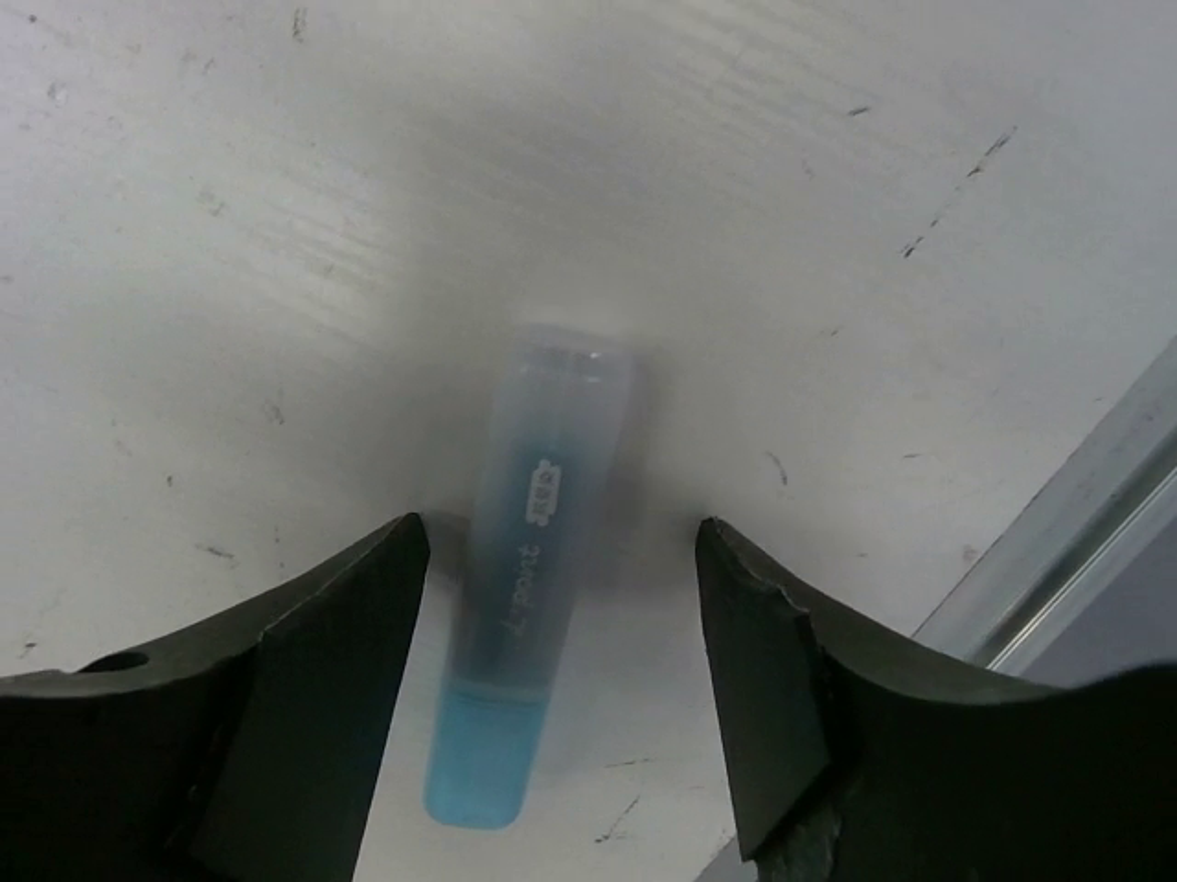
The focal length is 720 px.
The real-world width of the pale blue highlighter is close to 0.022 m.
